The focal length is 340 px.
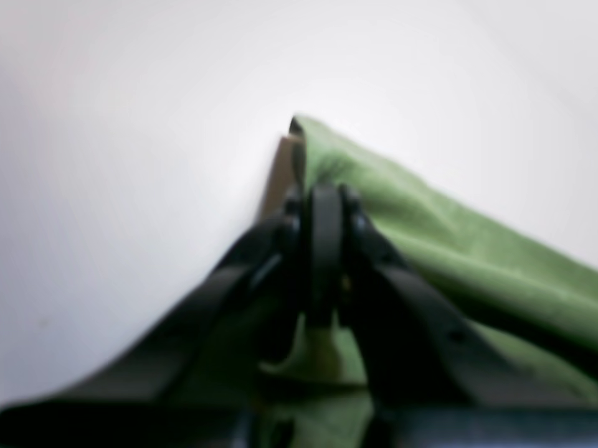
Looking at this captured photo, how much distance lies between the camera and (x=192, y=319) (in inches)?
2.63

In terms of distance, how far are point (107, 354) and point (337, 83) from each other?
0.561 feet

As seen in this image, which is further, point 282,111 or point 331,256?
point 282,111

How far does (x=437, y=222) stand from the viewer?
6.30 inches

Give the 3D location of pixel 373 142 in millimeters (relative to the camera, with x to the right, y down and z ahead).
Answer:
(41, -44, 183)

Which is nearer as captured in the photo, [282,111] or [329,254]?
[329,254]

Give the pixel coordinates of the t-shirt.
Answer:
(507, 292)

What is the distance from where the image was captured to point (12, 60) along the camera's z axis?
0.516 ft

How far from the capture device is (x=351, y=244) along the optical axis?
0.099 meters

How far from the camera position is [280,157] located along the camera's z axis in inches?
6.63

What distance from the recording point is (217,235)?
0.492 feet

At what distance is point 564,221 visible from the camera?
194 mm

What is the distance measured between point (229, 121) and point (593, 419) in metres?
0.166

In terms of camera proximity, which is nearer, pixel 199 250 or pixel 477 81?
pixel 199 250

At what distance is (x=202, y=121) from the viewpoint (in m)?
0.167

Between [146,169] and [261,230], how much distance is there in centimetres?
8.3

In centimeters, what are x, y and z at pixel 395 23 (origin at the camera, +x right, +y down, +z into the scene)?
(6.3, -13.1, 21.8)

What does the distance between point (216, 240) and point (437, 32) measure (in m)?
0.203
